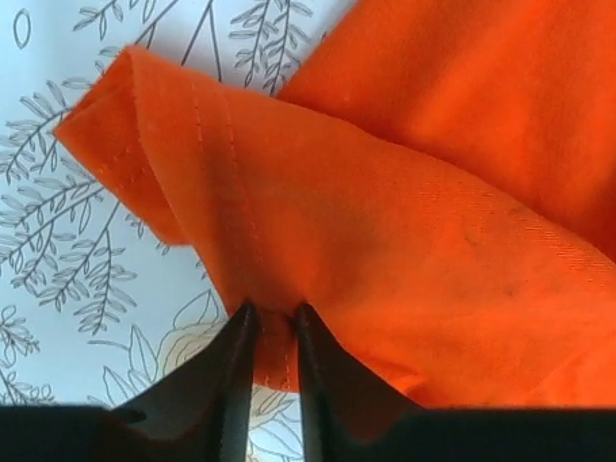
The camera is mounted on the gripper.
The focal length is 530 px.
- For this photo, is the surface at (393, 106) or the surface at (113, 384) closer to the camera?
- That would be the surface at (393, 106).
- How much distance separates the camera from the surface at (531, 39), in millimetres?
- Roughly 129 mm.
- Work out how far the surface at (77, 256) is from the camera's viewpoint. Report lengths in millimetres.
- I'd say 142 mm.
- Is the surface at (460, 167) more than 200 mm from where the picture was taken?
- Nope.
- How far back from the lens is the surface at (382, 168), in millimetres?
- Around 126 mm.
- Where along the depth axis is the surface at (306, 201), counting from the camera, in millimetres?
- Roughly 128 mm.
- Quick check: how far is the surface at (460, 167) from the surface at (77, 256), in millimetres?
- Just about 104 mm.
